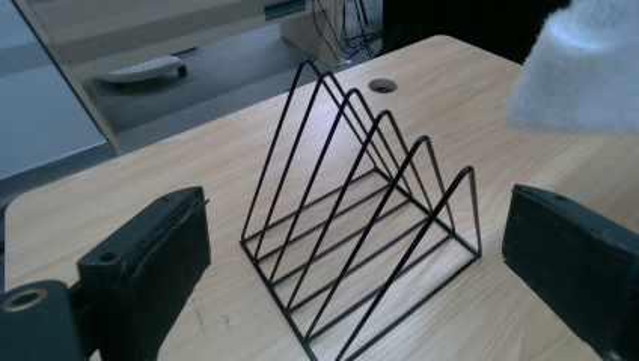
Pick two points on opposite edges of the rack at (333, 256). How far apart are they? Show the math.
Actual span ≈ 24.6 cm
Edge pixels: (261, 174), (436, 294)
Apparent span = √((436 - 261)² + (294 - 174)²) = 212 px
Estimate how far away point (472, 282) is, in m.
0.311
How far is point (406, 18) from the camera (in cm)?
149.5
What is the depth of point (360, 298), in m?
0.305
